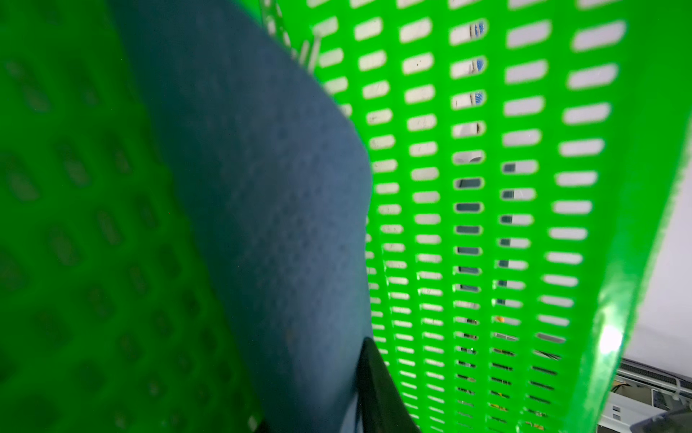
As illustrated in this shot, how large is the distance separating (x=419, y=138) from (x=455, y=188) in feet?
0.06

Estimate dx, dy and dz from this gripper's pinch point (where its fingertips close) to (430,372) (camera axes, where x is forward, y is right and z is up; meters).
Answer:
(0.017, 0.043, -0.017)

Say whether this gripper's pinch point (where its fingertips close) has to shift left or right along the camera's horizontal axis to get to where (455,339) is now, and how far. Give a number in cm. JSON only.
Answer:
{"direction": "right", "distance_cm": 4.8}

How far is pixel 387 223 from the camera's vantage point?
8.9cm

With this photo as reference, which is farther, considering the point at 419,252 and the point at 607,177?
the point at 419,252

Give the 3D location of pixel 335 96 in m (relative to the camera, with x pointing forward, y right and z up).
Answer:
(0.077, -0.001, 0.035)

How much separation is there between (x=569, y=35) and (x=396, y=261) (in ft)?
0.24

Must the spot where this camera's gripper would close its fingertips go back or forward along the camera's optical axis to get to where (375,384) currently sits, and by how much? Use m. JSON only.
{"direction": "back", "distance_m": 0.024}

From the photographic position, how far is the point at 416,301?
0.10 meters

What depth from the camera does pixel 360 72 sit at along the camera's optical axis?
0.238ft

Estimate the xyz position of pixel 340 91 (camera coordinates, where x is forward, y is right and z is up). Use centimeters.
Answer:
(7.7, 0.0, 3.6)

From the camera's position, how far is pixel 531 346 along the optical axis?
0.285 feet

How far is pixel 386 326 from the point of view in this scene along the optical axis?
0.11 meters

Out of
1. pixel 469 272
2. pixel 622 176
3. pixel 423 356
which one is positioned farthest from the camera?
pixel 423 356

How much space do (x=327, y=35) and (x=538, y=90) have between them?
0.06 m

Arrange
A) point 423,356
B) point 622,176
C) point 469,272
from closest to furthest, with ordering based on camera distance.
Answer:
point 622,176
point 469,272
point 423,356

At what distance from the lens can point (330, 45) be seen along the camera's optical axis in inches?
2.85

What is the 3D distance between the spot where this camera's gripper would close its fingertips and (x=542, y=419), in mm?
87

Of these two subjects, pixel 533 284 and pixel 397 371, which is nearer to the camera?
pixel 533 284

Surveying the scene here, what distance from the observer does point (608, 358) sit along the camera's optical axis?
0.08 meters

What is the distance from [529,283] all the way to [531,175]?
34mm

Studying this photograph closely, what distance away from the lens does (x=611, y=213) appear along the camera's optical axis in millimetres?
64

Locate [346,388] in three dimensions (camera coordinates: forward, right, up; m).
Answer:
(0.075, 0.002, -0.050)

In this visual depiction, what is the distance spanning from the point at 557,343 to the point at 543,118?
0.07 metres

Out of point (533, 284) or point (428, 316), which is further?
point (428, 316)

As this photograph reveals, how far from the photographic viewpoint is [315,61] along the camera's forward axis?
7.5 cm
